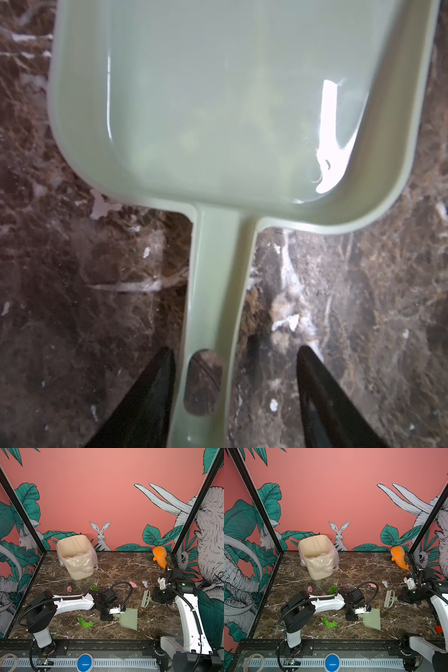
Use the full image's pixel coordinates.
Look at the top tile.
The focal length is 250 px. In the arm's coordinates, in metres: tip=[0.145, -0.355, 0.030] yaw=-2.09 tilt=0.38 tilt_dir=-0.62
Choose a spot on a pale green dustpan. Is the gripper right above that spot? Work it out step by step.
Pale green dustpan: at (154, 97)
Going straight down, the gripper lands at: (230, 338)
Gap right in the picture ≈ -0.030 m
Gap up in the picture ≈ 0.095 m
Picture right, in the arm's axes = (cos(yaw), sin(yaw)) = (cos(-2.09), sin(-2.09)) = (-0.496, -0.868)
Picture up, in the arm's axes = (-sin(yaw), cos(yaw)) = (0.868, -0.496)
Move = gap right · picture right + gap up · picture up = -0.030 · (-0.496, -0.868) + 0.095 · (0.868, -0.496) = (0.097, -0.021) m
Target = tip + move = (0.145, -0.355) + (0.097, -0.021) = (0.242, -0.376) m
Length of the move = √(0.097² + (-0.021)²) = 0.099 m
Lined up (within 0.02 m)? 0.099 ≥ 0.02, so no
